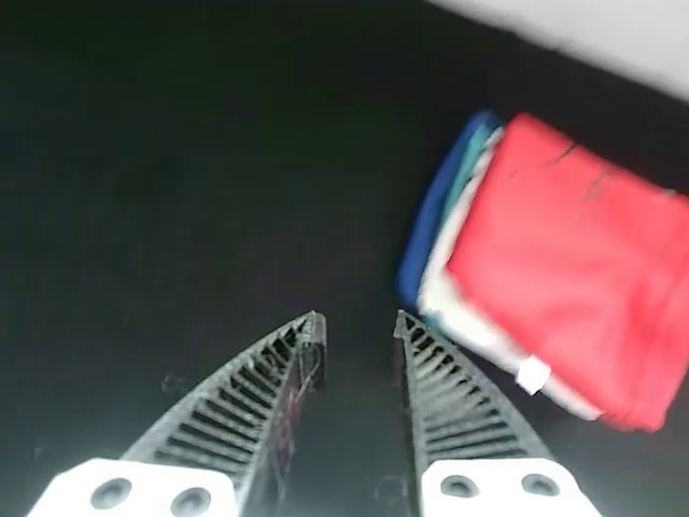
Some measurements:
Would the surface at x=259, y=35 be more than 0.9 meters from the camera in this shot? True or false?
false
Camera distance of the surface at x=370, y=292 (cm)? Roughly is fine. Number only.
36
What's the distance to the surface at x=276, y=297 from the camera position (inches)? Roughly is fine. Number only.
14
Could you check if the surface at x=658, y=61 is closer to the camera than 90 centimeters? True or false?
true
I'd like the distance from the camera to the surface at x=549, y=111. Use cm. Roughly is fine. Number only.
44
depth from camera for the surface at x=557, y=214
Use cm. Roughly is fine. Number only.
33
